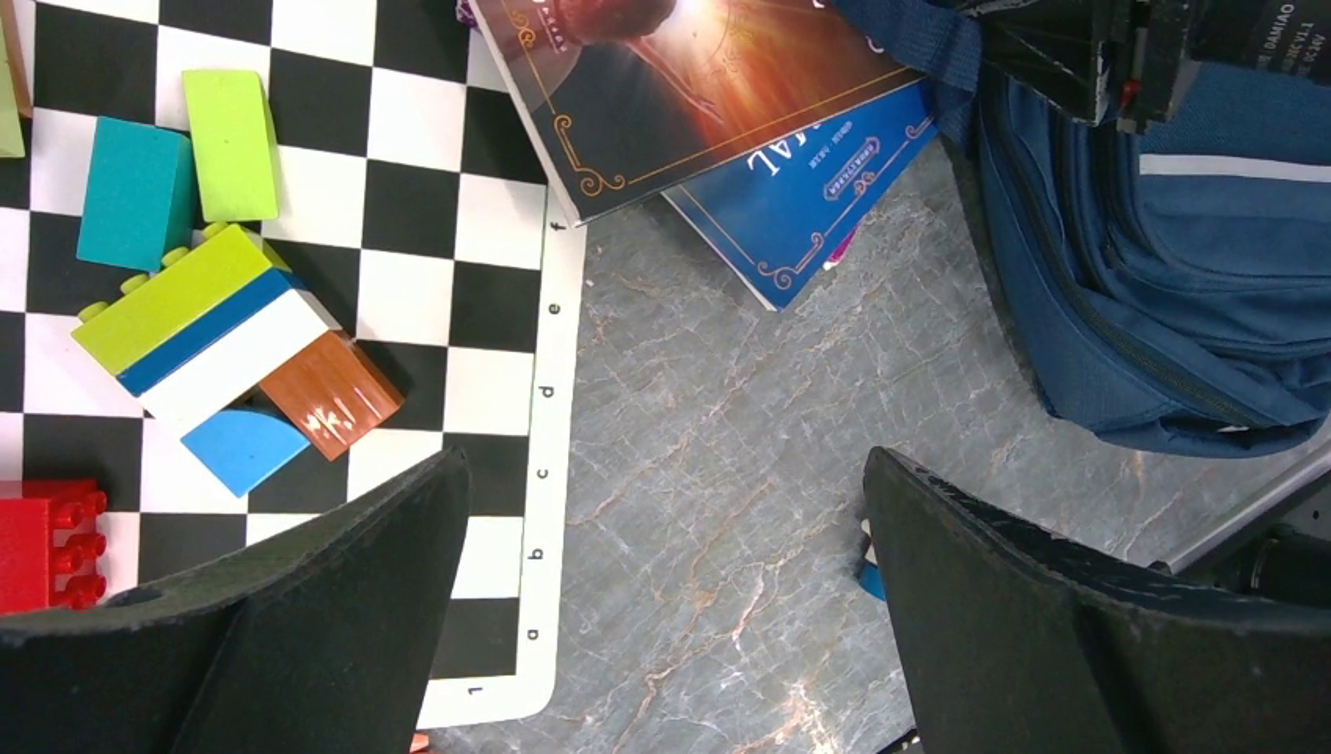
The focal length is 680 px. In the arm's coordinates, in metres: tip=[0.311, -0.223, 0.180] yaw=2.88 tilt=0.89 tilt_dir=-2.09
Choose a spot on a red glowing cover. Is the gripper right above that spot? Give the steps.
Red glowing cover: pixel (658, 85)
Where the gripper would land: (563, 409)
Offset right in the picture: about 0.032 m
Offset up in the picture: about 0.130 m
Picture right, in the arm's axes = (cos(yaw), sin(yaw)) = (cos(2.88), sin(2.88)) = (-0.966, 0.259)
Picture up, in the arm's axes = (-sin(yaw), cos(yaw)) = (-0.259, -0.966)
Move = offset right * picture right + offset up * picture up = 0.032 * (-0.966, 0.259) + 0.130 * (-0.259, -0.966) = (-0.065, -0.117) m
New position = tip + move = (0.311, -0.223) + (-0.065, -0.117) = (0.246, -0.340) m
Distance to move = sqrt((-0.065)^2 + (-0.117)^2) = 0.134 m
Lined up (within 0.02 m)? 0.134 >= 0.02, so no
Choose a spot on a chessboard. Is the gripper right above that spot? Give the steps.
Chessboard: pixel (418, 234)
Where the gripper would land: (563, 409)
Offset right in the picture: about -0.060 m
Offset up in the picture: about 0.075 m
Picture right, in the arm's axes = (cos(yaw), sin(yaw)) = (cos(2.88), sin(2.88)) = (-0.966, 0.259)
Picture up, in the arm's axes = (-sin(yaw), cos(yaw)) = (-0.259, -0.966)
Move = offset right * picture right + offset up * picture up = -0.060 * (-0.966, 0.259) + 0.075 * (-0.259, -0.966) = (0.039, -0.088) m
New position = tip + move = (0.311, -0.223) + (0.039, -0.088) = (0.350, -0.311) m
Distance to move = sqrt(0.039^2 + (-0.088)^2) = 0.096 m
Lined up (within 0.02 m)? 0.096 >= 0.02, so no
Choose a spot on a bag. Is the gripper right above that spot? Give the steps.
Bag: pixel (1162, 228)
Where the gripper would land: (563, 409)
Offset right in the picture: about 0.273 m
Offset up in the picture: about 0.082 m
Picture right, in the arm's axes = (cos(yaw), sin(yaw)) = (cos(2.88), sin(2.88)) = (-0.966, 0.259)
Picture up, in the arm's axes = (-sin(yaw), cos(yaw)) = (-0.259, -0.966)
Move = offset right * picture right + offset up * picture up = 0.273 * (-0.966, 0.259) + 0.082 * (-0.259, -0.966) = (-0.285, -0.009) m
New position = tip + move = (0.311, -0.223) + (-0.285, -0.009) = (0.026, -0.232) m
Distance to move = sqrt((-0.285)^2 + (-0.009)^2) = 0.285 m
Lined up (within 0.02 m)? 0.285 >= 0.02, so no
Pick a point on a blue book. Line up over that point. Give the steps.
Blue book: pixel (774, 204)
Where the gripper would land: (563, 409)
Offset right in the picture: about 0.088 m
Offset up in the picture: about 0.089 m
Picture right, in the arm's axes = (cos(yaw), sin(yaw)) = (cos(2.88), sin(2.88)) = (-0.966, 0.259)
Picture up, in the arm's axes = (-sin(yaw), cos(yaw)) = (-0.259, -0.966)
Move = offset right * picture right + offset up * picture up = 0.088 * (-0.966, 0.259) + 0.089 * (-0.259, -0.966) = (-0.108, -0.063) m
New position = tip + move = (0.311, -0.223) + (-0.108, -0.063) = (0.203, -0.286) m
Distance to move = sqrt((-0.108)^2 + (-0.063)^2) = 0.125 m
Lined up before moving (within 0.02 m)? 0.125 >= 0.02, so no
